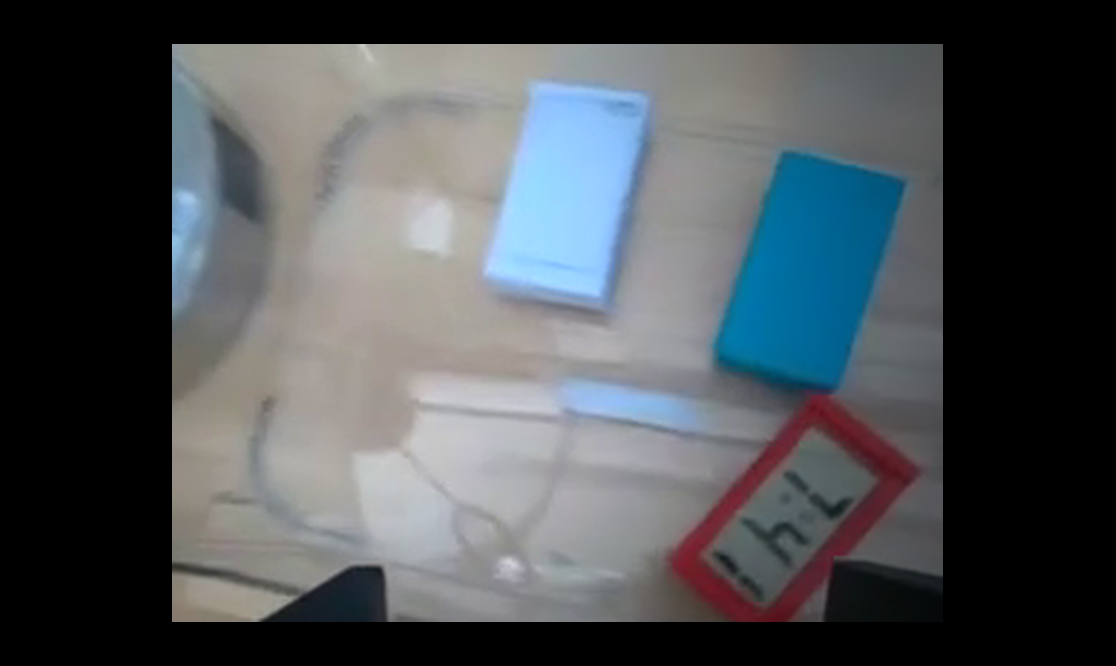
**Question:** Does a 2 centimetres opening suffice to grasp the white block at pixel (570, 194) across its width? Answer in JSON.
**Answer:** {"result": false}

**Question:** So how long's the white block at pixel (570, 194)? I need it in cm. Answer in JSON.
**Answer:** {"result_cm": 6.5}

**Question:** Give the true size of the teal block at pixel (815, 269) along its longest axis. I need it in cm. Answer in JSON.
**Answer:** {"result_cm": 6.4}

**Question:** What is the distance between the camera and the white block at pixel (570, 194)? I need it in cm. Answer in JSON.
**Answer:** {"result_cm": 26.7}

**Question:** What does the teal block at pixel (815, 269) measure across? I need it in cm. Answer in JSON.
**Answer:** {"result_cm": 3.5}

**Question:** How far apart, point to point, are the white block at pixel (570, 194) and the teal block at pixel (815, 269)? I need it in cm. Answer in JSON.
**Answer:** {"result_cm": 7.1}

